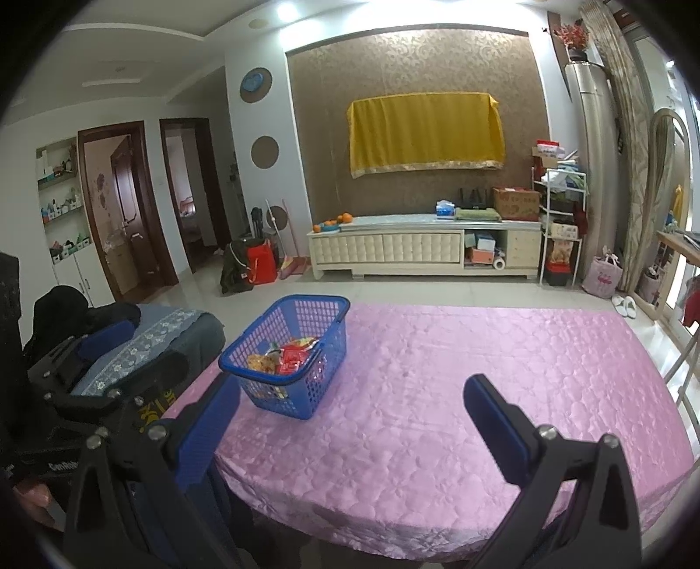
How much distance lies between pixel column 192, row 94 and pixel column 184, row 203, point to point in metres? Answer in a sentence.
It's about 1.93m.
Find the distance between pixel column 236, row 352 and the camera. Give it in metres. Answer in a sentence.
Pixel column 236, row 352 sits about 0.46m away.
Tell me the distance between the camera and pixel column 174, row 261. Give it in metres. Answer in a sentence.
It's about 2.65m away.
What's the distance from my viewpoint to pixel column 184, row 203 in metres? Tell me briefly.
About 3.66m.
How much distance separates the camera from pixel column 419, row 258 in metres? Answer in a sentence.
It's about 1.80m away.
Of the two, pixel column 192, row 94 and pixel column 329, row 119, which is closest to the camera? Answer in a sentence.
Pixel column 329, row 119 is nearer the lens.
